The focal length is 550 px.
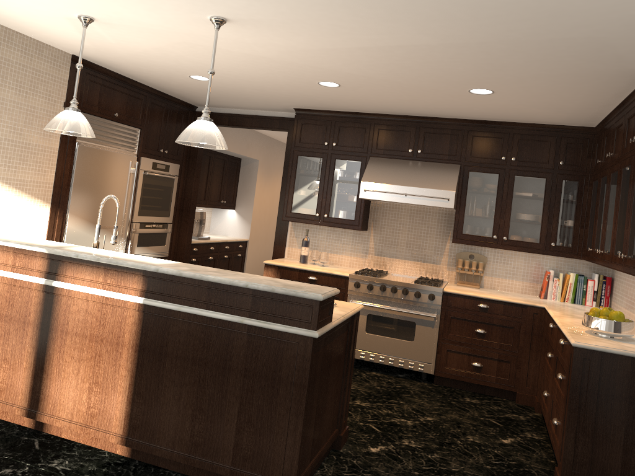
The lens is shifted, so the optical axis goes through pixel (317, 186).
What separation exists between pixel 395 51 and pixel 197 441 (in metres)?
2.59

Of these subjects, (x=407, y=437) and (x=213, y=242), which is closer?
(x=407, y=437)

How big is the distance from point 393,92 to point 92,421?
3318 mm

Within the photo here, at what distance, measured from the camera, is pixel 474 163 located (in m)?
5.47

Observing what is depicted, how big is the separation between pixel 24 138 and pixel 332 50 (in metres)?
2.59

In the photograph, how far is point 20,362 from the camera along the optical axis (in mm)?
3259

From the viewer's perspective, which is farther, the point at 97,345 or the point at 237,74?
the point at 237,74

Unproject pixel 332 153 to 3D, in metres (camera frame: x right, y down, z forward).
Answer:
(0.16, -0.36, 5.92)

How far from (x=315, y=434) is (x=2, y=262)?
2.15 m

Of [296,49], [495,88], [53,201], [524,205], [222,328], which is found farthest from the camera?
[524,205]

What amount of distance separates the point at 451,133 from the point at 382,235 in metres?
1.32

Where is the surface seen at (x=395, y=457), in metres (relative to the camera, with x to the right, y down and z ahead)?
(0.50, 1.73, 3.50)

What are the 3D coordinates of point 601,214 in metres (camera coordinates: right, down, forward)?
(2.35, 0.24, 4.52)

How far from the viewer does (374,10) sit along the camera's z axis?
2890 millimetres

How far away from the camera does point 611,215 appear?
4152mm

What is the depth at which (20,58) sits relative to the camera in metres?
4.27

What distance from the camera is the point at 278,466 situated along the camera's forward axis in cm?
274

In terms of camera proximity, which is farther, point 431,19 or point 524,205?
point 524,205

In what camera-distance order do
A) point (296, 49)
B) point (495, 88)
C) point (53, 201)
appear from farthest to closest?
1. point (53, 201)
2. point (495, 88)
3. point (296, 49)

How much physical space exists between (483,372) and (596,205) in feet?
5.94

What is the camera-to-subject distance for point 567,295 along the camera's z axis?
5229mm

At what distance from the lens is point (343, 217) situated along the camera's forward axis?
5839mm

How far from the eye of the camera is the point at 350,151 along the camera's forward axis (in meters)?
5.86
